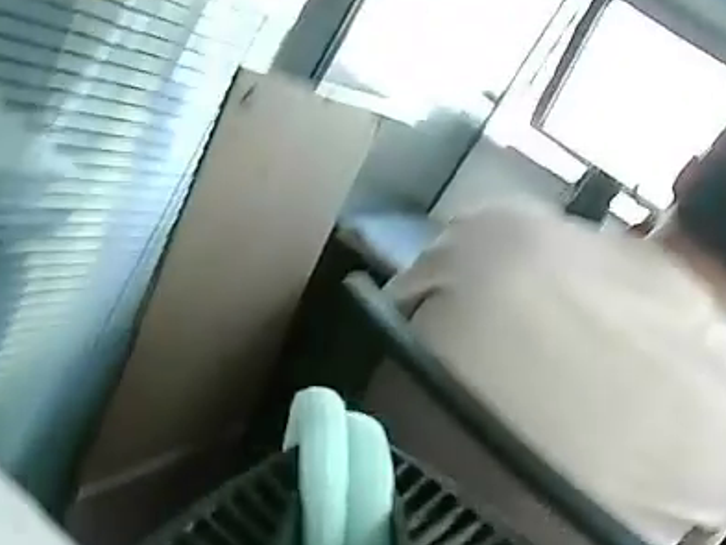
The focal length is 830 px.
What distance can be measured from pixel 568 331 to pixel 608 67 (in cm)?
141.6

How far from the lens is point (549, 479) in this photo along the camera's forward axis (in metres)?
0.687

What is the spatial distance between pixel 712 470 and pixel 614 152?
1.402 metres

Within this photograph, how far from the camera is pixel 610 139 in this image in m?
2.034

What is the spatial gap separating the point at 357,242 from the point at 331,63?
1.574ft

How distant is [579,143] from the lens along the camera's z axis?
81.08 inches

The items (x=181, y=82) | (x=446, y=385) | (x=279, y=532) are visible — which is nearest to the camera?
(x=279, y=532)

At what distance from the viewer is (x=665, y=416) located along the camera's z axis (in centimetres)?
75.2

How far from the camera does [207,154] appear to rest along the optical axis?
1.090m

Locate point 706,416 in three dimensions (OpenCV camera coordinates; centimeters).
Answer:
(31.5, 13.2, 74.9)

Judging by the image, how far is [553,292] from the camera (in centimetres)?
78.0

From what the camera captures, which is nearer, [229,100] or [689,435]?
[689,435]

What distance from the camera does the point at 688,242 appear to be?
817 millimetres

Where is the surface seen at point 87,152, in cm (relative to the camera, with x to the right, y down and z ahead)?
(-31.0, -13.5, 96.4)

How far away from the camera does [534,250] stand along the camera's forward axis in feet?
2.617

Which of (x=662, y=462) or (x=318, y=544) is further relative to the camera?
(x=662, y=462)

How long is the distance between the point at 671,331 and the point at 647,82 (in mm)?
1372

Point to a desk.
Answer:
(396,237)
